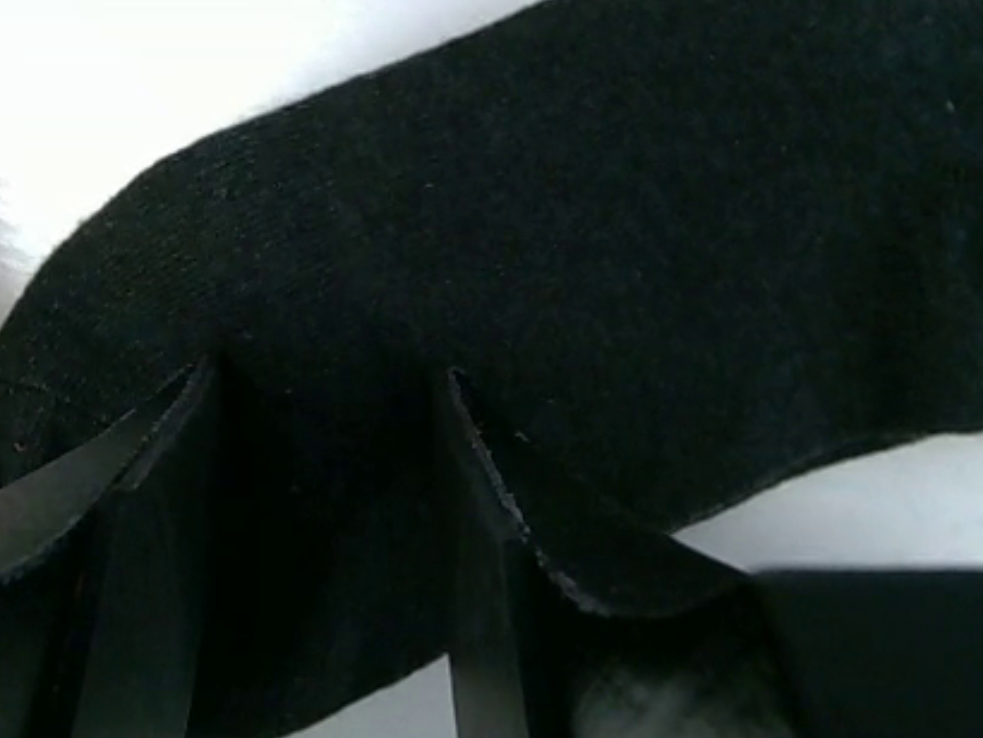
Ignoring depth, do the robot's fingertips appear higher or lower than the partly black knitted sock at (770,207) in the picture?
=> lower
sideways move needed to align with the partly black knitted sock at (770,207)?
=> right by 6.6 cm
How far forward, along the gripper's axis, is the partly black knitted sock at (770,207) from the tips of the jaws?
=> 1.6 cm
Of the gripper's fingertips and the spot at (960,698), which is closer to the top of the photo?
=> the gripper's fingertips
